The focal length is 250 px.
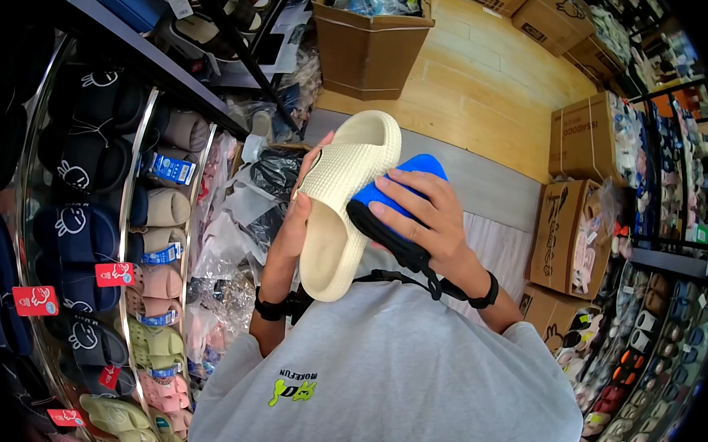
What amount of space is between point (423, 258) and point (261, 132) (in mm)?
983

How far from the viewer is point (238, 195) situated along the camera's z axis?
64.6 centimetres

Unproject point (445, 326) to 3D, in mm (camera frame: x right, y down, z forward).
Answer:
(137, 158, 335)

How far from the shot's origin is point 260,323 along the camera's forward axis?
1.240 ft

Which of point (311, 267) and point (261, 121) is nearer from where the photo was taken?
point (311, 267)

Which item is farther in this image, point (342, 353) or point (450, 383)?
point (342, 353)

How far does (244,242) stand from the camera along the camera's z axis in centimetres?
68.2

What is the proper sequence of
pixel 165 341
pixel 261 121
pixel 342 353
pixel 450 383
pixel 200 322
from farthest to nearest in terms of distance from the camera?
pixel 261 121 > pixel 200 322 > pixel 165 341 > pixel 342 353 > pixel 450 383

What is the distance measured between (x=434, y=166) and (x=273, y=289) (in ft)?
0.950

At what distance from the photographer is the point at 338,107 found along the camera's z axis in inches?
58.65

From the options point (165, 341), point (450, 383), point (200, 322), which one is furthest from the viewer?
point (200, 322)

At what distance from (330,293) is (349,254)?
55 mm

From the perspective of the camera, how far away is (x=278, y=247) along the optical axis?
0.329 meters

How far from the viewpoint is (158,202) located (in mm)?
499

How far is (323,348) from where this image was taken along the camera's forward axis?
0.899 ft

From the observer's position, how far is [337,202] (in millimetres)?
248

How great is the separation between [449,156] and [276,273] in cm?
152.6

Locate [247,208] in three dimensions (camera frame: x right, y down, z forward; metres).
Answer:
(-0.292, -0.035, 0.648)

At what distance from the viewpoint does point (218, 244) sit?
2.382 feet

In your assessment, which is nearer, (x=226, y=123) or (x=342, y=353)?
(x=342, y=353)

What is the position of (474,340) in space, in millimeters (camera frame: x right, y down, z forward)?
(175, 173, 304)

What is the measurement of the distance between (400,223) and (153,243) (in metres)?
0.617

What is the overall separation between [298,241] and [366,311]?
0.144 metres
